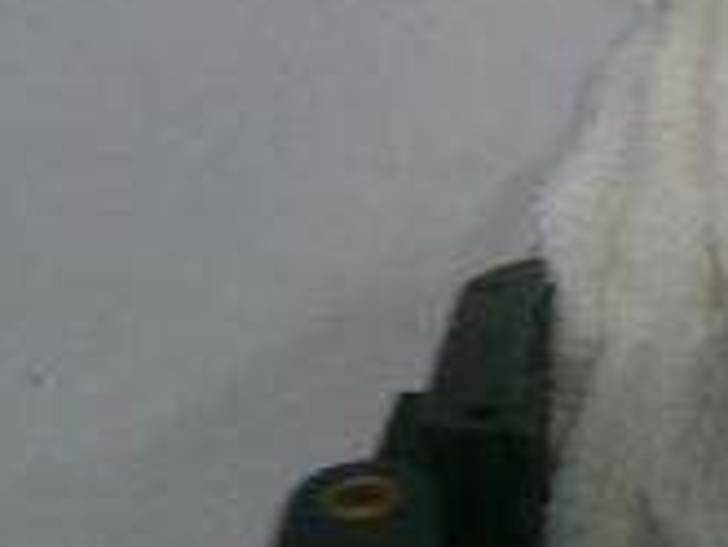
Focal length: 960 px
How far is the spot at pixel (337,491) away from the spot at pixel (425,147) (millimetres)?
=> 66 mm.
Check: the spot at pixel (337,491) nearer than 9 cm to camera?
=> Yes.
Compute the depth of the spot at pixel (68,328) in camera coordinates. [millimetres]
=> 117 mm.
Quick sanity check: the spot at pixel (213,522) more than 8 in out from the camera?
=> No.
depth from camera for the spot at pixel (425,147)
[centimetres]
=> 12.6 cm.
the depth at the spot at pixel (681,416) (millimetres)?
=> 89 mm.
